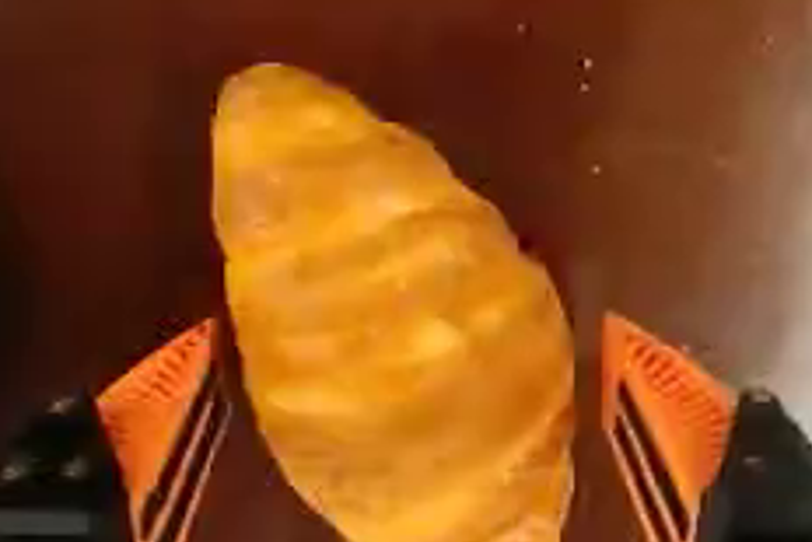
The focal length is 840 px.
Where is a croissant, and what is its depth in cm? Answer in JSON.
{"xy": [404, 337], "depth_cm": 15.8}
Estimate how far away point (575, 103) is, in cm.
19.4
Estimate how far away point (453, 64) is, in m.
0.19
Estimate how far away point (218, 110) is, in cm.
17.1
